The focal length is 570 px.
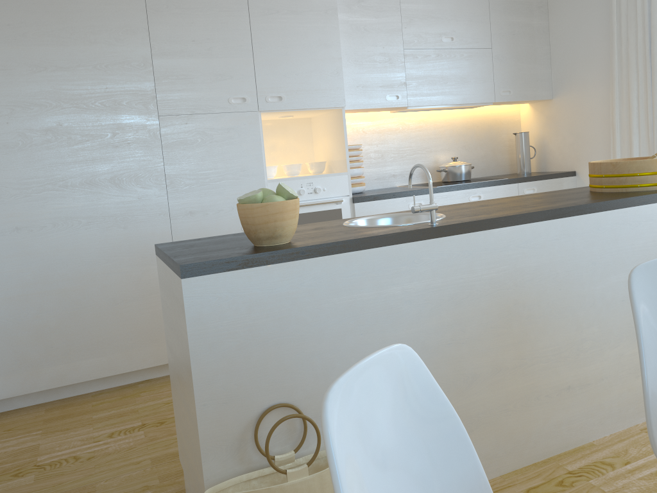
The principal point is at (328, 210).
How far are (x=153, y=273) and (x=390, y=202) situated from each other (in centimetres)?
162

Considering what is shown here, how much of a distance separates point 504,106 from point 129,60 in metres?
3.23

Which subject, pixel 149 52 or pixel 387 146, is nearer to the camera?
pixel 149 52

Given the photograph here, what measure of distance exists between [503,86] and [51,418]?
151 inches

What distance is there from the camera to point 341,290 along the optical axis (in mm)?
1794

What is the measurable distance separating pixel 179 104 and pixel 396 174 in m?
1.94

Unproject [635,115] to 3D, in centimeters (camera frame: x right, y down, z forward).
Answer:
(213, -66, 395)

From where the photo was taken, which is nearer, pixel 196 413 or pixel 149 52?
pixel 196 413

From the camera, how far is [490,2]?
4.42 meters

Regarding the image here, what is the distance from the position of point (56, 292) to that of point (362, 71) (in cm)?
242

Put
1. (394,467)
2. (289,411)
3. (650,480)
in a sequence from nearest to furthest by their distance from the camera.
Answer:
(394,467) < (289,411) < (650,480)

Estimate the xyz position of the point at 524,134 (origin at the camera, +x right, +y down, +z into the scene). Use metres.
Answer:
(1.65, -0.64, 4.79)

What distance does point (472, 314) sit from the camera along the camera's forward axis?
200 cm

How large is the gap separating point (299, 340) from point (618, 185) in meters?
1.69

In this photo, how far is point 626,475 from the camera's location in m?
2.02

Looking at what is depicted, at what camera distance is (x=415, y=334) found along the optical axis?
6.27 feet

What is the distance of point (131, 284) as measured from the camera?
10.7 feet

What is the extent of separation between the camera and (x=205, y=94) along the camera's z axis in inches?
133

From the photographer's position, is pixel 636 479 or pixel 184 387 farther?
pixel 636 479

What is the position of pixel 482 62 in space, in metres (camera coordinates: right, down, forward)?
(1.20, -1.15, 4.42)

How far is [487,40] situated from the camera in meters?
4.43

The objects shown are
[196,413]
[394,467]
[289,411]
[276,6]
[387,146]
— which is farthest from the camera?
[387,146]

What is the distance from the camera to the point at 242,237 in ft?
6.95
